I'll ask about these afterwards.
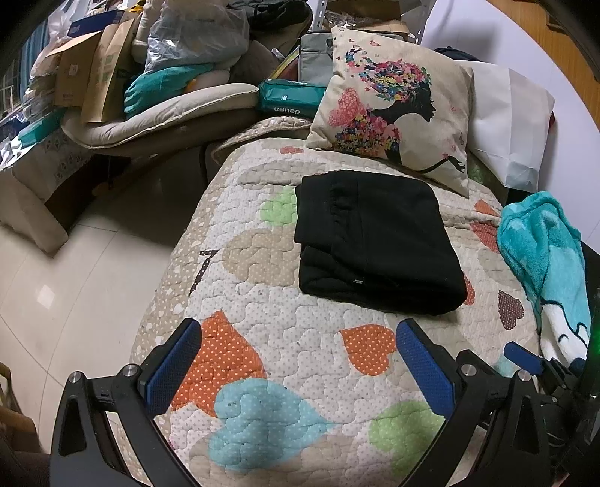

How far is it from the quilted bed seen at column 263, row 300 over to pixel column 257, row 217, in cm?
About 12.0 cm
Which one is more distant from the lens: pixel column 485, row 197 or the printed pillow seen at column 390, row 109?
Pixel column 485, row 197
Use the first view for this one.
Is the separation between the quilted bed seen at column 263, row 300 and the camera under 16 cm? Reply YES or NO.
NO
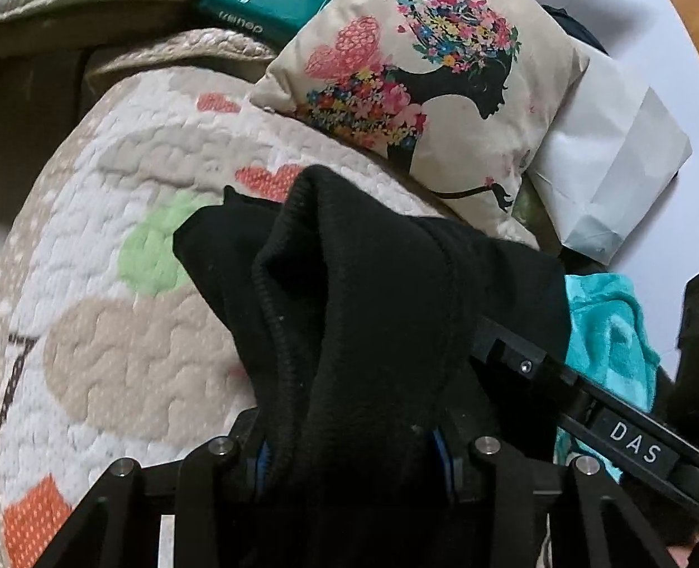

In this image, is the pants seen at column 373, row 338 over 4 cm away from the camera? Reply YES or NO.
YES
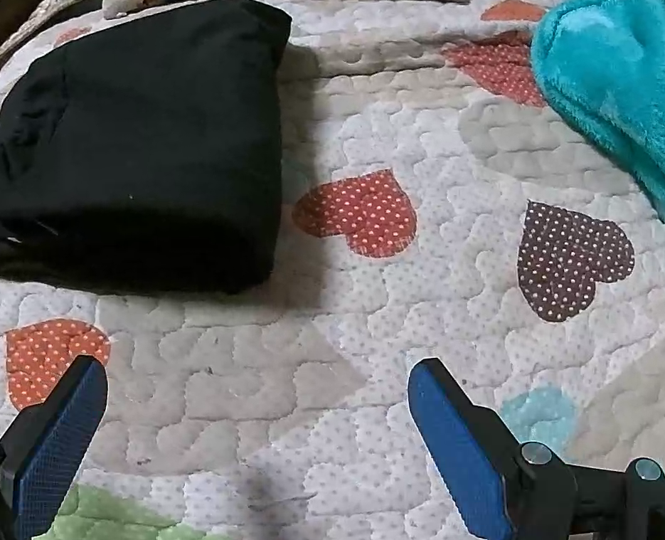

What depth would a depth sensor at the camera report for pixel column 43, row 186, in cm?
About 16.0 cm
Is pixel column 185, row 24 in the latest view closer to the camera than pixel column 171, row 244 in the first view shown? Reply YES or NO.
YES
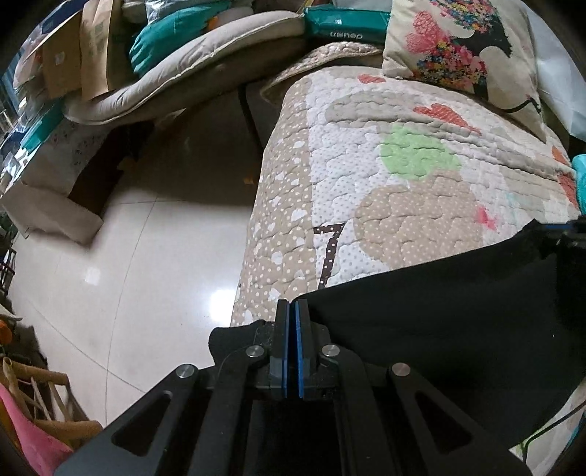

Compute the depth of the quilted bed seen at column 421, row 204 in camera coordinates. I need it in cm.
About 16.3 cm
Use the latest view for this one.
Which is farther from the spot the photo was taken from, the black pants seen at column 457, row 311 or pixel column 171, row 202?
Pixel column 171, row 202
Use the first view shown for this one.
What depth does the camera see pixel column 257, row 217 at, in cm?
About 29.2 cm
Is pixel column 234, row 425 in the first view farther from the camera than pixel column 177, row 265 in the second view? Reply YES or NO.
NO
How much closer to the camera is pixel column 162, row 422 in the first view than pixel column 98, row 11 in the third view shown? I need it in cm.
26.4 cm
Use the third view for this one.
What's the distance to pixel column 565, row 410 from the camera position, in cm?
About 16.9 cm
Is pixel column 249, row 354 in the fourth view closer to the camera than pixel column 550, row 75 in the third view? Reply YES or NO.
YES
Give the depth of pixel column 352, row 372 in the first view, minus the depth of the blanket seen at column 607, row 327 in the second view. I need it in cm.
-16.7 cm
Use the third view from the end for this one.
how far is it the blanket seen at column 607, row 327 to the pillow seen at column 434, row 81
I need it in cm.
About 36.6 cm
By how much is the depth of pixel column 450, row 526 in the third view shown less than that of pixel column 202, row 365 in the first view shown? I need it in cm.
2.7 cm
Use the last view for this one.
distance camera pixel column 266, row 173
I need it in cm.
About 25.3 cm
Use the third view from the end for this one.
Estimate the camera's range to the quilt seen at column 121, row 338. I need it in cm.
About 16.3 cm
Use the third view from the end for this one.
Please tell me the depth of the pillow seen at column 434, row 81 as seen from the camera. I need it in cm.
About 31.3 cm
